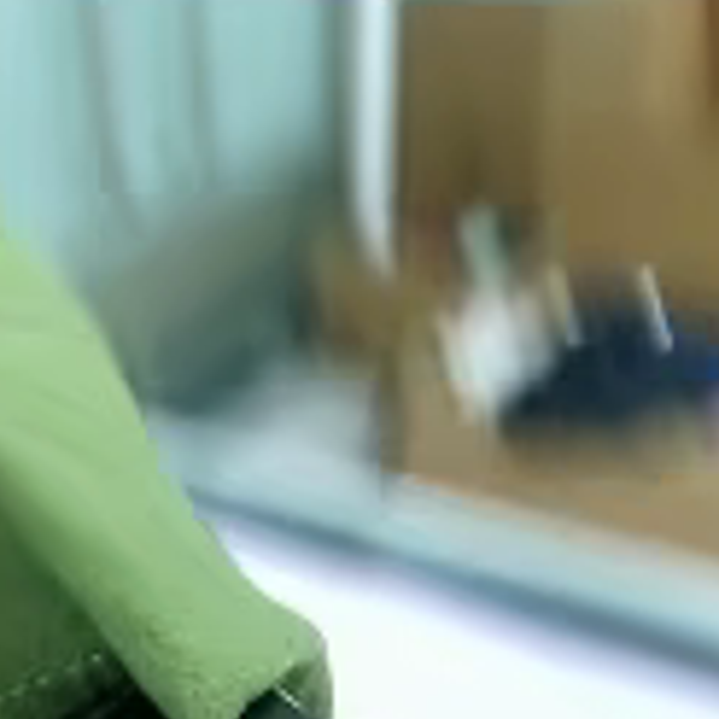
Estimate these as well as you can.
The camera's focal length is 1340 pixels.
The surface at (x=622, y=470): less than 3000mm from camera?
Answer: Yes
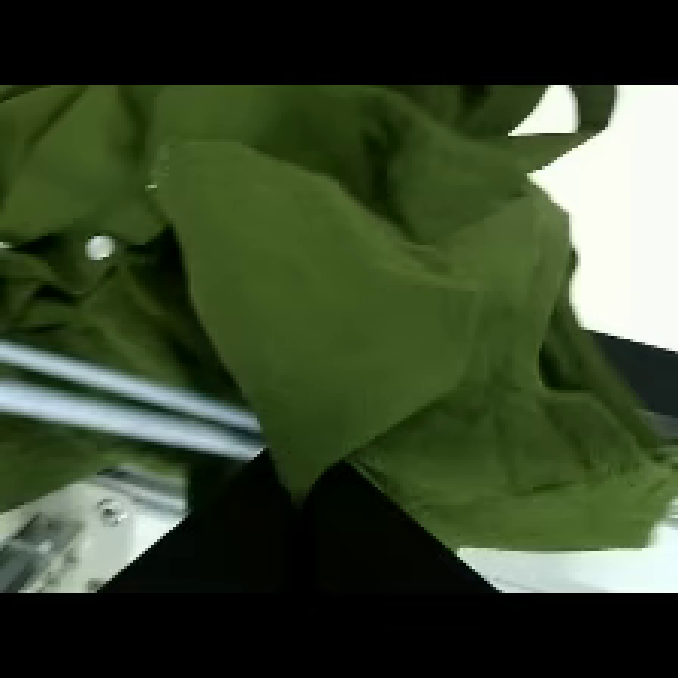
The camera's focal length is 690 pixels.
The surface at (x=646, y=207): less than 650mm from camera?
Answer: Yes
